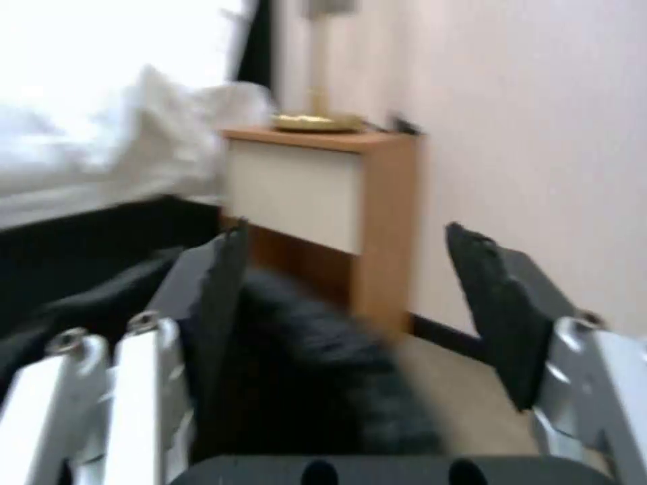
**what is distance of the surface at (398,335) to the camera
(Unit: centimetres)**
The depth is 89.3 centimetres.

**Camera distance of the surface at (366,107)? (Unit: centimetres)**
About 96.6 centimetres.

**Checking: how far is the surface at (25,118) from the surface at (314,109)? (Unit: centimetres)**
It's about 53.8 centimetres.

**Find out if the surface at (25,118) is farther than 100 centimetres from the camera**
no

